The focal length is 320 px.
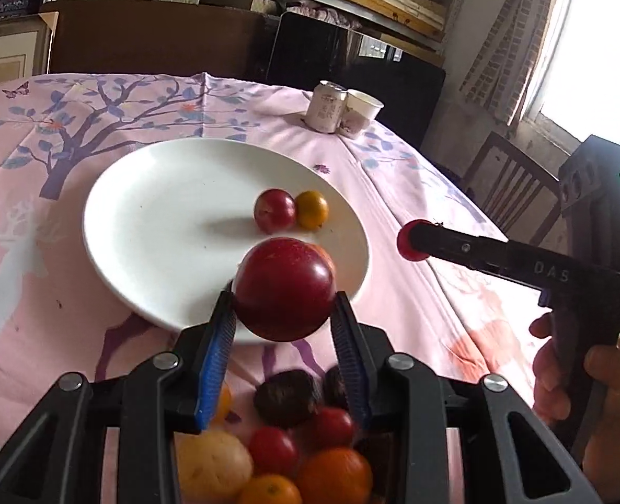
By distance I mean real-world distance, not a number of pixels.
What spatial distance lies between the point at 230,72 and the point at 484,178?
3.351 feet

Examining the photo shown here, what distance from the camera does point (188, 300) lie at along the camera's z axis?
0.223 metres

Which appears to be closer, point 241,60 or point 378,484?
point 378,484

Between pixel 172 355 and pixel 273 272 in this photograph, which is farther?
pixel 273 272

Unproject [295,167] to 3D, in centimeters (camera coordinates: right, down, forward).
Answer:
(-1.6, -9.8, 36.5)

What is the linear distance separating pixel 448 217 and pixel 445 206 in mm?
27

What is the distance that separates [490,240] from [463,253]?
0.74 inches

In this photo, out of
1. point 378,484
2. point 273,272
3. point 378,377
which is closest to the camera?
point 378,377

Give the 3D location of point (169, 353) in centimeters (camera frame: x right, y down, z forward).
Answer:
(-3.8, 2.9, 8.0)

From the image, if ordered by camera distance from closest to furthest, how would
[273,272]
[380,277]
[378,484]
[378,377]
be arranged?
[378,377] < [273,272] < [378,484] < [380,277]

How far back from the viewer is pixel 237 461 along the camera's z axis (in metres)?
0.138

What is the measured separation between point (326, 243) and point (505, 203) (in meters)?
0.869

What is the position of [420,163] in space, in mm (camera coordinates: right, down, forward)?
(219, -169, 587)

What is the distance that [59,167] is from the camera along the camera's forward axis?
27.1 cm

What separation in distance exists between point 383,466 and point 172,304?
0.176m

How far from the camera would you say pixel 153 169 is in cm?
29.4

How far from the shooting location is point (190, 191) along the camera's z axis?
310 mm

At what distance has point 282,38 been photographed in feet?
3.369

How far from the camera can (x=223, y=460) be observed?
0.438 feet

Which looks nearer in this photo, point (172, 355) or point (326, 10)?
point (172, 355)

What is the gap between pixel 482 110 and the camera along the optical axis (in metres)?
1.352

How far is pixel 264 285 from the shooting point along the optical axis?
4.07 inches

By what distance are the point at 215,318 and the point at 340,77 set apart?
1.373 m
